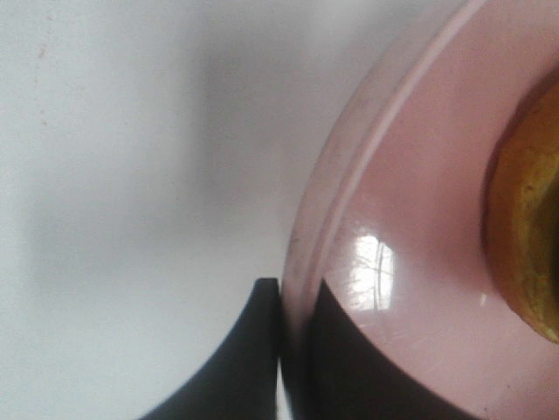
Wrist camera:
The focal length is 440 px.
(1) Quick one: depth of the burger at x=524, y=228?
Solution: 12.3cm
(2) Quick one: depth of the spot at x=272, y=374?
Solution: 7.1cm
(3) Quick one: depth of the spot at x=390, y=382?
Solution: 7.1cm
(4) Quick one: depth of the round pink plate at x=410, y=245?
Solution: 12.3cm
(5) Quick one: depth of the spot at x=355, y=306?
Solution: 12.1cm
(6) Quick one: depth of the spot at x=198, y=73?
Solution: 15.9cm
